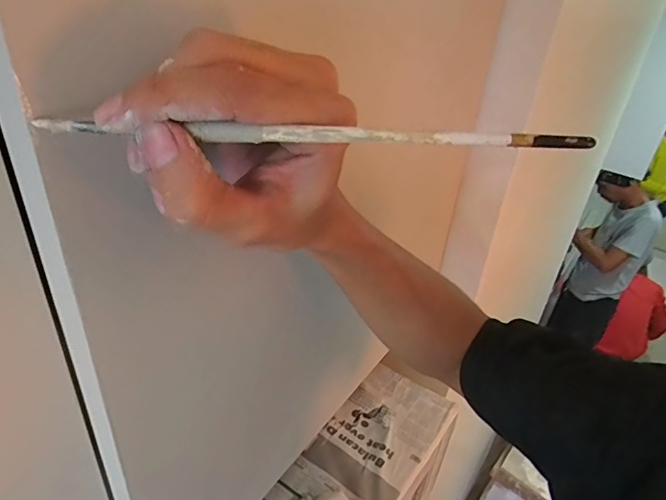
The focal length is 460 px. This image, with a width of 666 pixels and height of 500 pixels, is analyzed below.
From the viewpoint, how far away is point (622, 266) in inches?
88.28

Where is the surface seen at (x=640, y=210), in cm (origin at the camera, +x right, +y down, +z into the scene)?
(148.4, -18.9, 223.7)

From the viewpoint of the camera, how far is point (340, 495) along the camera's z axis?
1.744 feet

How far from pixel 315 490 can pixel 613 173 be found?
2.200m

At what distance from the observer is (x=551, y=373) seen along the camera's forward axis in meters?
0.331

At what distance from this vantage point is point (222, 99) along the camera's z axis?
0.479 feet

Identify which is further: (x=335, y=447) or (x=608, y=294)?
(x=608, y=294)

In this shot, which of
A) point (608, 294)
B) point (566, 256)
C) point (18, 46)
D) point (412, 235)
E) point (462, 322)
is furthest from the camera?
point (566, 256)

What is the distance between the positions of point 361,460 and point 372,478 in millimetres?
27

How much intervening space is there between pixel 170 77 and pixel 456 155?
1.549 ft

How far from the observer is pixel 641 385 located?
11.38 inches

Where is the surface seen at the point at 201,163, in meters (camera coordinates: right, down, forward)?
(-0.044, -0.029, 0.154)

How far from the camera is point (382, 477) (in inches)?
22.26

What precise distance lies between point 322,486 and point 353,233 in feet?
1.349

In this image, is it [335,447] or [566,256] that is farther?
[566,256]

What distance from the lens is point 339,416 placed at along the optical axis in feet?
2.100

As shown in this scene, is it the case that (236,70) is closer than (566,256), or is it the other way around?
(236,70)

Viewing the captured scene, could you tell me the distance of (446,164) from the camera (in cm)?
58.2

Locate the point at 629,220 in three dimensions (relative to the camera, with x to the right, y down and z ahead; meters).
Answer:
(1.420, -0.141, 2.219)

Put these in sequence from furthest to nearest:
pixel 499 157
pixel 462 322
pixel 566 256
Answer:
pixel 566 256 → pixel 499 157 → pixel 462 322

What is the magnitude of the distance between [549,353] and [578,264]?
2570mm

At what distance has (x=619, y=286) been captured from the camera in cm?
230.8

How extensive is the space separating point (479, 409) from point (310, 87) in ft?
0.982
